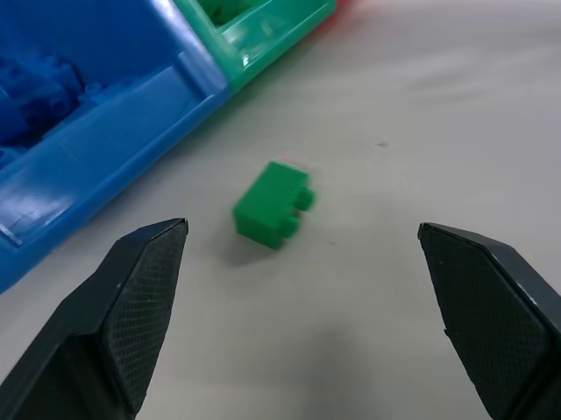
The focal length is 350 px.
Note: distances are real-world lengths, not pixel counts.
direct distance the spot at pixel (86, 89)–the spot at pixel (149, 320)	16.2 centimetres
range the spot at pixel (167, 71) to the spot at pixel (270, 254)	8.8 centimetres
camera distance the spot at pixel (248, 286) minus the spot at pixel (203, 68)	-2.4 centimetres
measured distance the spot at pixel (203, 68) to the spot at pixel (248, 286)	9.6 centimetres
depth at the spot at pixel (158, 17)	14.0 centimetres
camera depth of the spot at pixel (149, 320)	7.2 centimetres
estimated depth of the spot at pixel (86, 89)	18.4 centimetres
